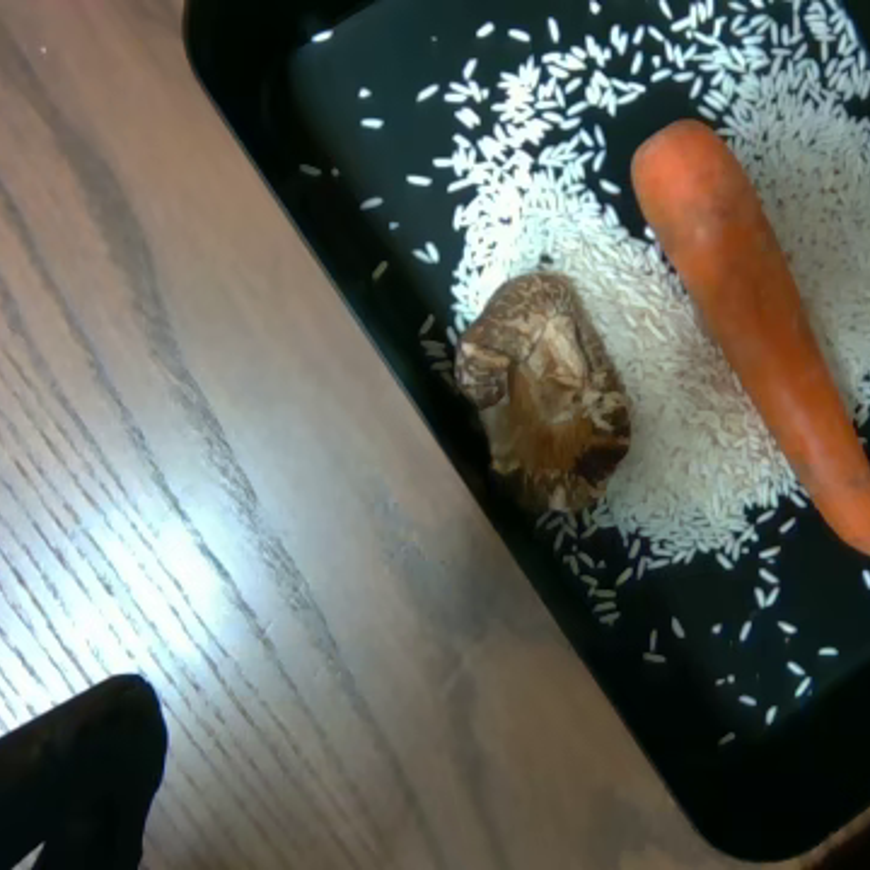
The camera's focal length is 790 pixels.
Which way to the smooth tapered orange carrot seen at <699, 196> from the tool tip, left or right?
right

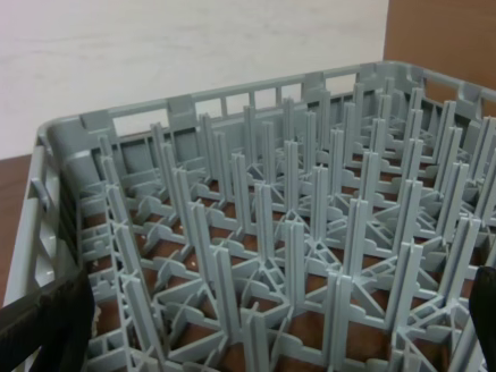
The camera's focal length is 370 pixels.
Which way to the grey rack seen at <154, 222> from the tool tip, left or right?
left

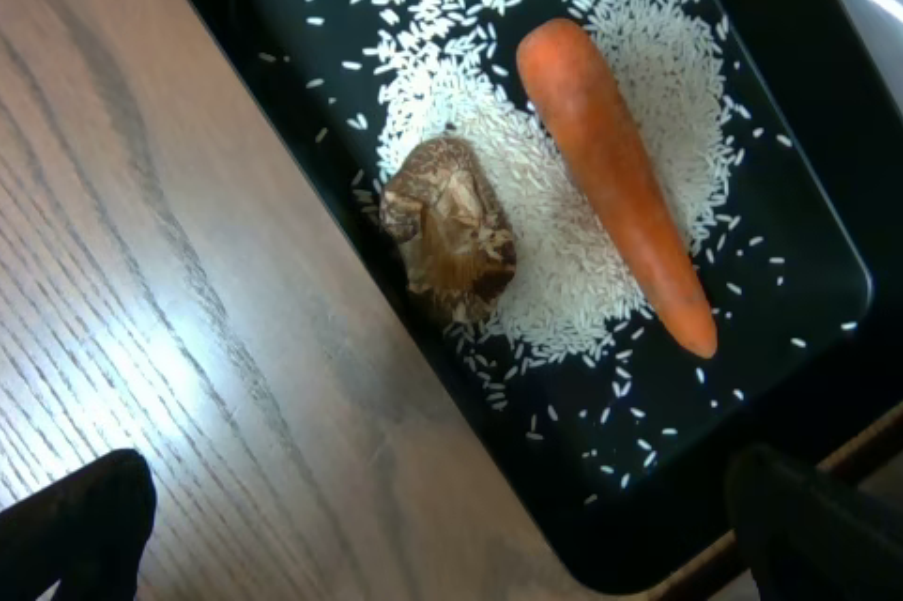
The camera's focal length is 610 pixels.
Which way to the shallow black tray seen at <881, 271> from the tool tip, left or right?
right

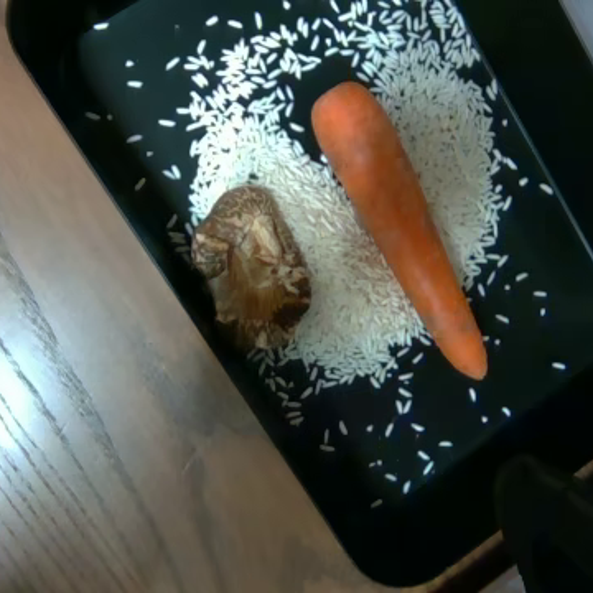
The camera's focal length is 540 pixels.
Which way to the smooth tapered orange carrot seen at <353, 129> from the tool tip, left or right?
right

